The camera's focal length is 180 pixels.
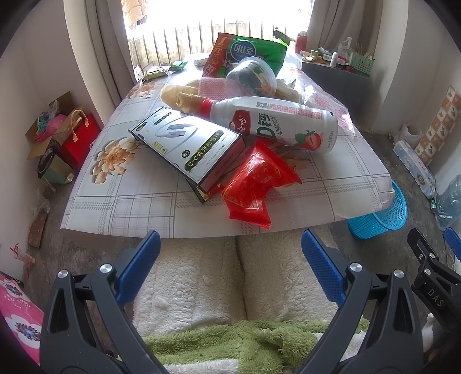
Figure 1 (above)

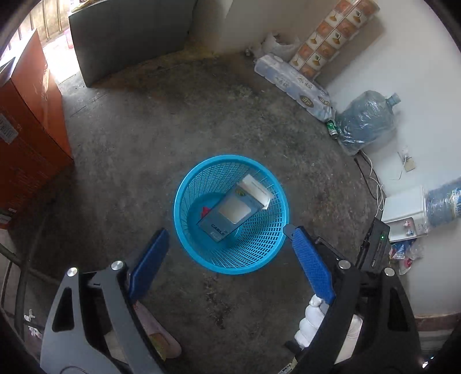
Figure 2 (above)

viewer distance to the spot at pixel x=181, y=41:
66.9cm
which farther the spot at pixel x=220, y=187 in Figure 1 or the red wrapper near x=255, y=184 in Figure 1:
the spot at pixel x=220, y=187 in Figure 1
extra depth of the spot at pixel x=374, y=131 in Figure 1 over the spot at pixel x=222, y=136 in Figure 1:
83.9cm
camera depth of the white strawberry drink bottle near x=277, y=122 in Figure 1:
21.7cm
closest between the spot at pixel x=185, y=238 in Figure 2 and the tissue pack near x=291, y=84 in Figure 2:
the spot at pixel x=185, y=238 in Figure 2
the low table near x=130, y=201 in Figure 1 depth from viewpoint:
21.8cm
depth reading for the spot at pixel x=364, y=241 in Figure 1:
60.9cm
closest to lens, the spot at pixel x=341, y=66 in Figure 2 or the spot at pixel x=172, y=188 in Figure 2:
the spot at pixel x=172, y=188 in Figure 2
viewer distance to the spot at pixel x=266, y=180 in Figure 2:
41.3cm
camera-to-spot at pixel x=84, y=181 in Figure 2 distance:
43.9cm
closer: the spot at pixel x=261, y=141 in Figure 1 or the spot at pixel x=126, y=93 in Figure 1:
the spot at pixel x=261, y=141 in Figure 1
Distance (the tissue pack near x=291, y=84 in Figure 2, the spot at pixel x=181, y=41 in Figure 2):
62.9cm
